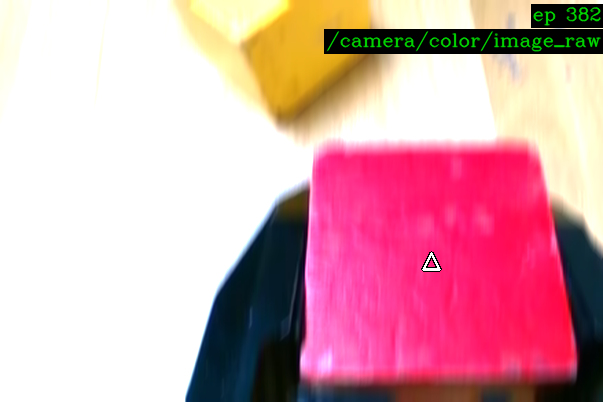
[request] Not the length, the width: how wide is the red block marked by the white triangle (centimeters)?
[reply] The red block marked by the white triangle measures 4.1 centimeters across.
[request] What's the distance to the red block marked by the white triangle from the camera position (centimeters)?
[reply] The distance between the camera and the red block marked by the white triangle comes out to 8.7 centimeters.
